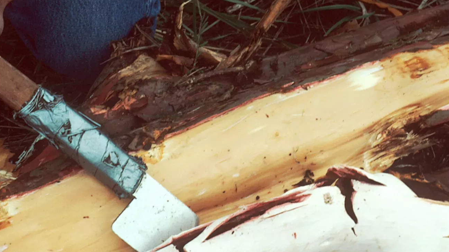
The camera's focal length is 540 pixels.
Teleop here, how wide is the metal blade located at <153, 217> so I can set the jaws (meters)? -> 0.050 meters
So how long's the gray duct tape wrap located at <83, 141> (meters)? -> 0.108 meters
The gray duct tape wrap located at <83, 141>: how wide (meters)? -> 0.033 meters
